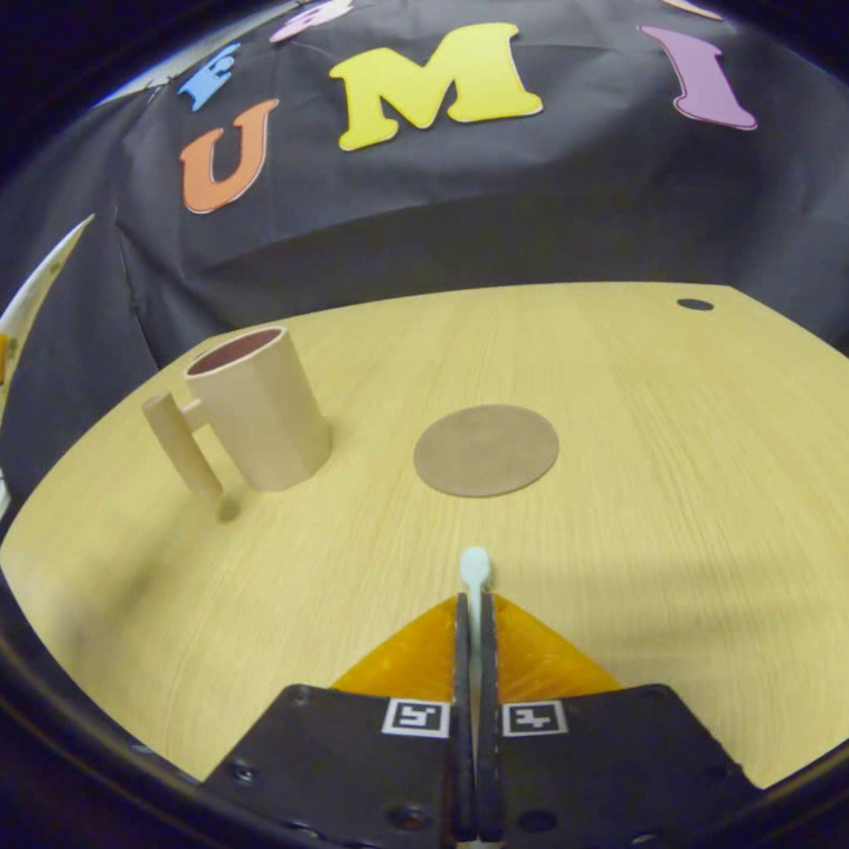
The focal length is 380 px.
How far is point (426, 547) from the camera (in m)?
0.17
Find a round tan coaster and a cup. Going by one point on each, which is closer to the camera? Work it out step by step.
Round tan coaster: at (486, 449), depth ≈ 23.1 cm
Cup: at (245, 379), depth ≈ 17.6 cm
Depths: 17.6 < 23.1
Closer: cup
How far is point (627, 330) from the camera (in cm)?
37.1
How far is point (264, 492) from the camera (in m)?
0.22
